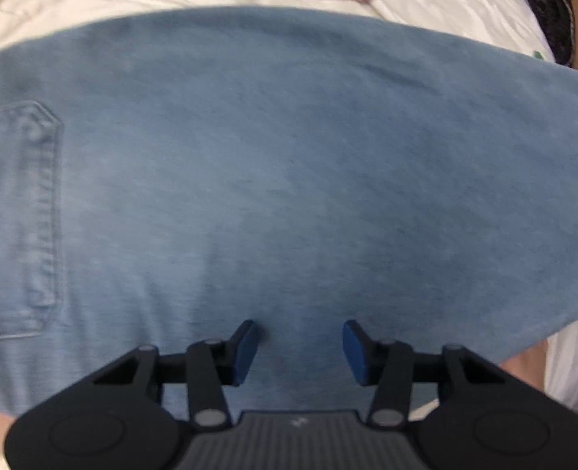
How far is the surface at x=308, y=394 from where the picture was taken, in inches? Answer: The surface at x=308, y=394 sits about 5.9 in away.
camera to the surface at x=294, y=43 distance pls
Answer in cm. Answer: Estimated at 17.2 cm.
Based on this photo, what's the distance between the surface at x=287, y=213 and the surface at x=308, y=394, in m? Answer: Roughly 0.102 m.
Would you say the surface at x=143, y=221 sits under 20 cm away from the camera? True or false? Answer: true
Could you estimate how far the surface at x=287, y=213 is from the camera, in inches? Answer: It's roughly 6.6 in from the lens.
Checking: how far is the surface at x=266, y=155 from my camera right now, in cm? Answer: Maybe 16.8 cm.
